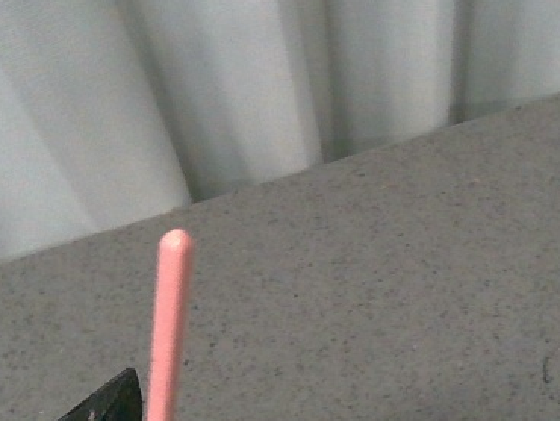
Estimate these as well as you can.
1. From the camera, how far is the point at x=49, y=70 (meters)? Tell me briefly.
The z-distance from the camera to the point at x=49, y=70 is 0.362 meters.
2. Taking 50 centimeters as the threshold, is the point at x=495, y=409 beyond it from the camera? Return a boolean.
false
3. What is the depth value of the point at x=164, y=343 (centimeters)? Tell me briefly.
The point at x=164, y=343 is at a depth of 15.8 centimeters.
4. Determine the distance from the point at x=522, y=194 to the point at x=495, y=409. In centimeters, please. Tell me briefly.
distance from the point at x=522, y=194 to the point at x=495, y=409 is roughly 16.8 centimeters
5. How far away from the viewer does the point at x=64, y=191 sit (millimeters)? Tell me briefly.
The distance from the camera to the point at x=64, y=191 is 428 millimeters.
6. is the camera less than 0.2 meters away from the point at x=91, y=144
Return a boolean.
false
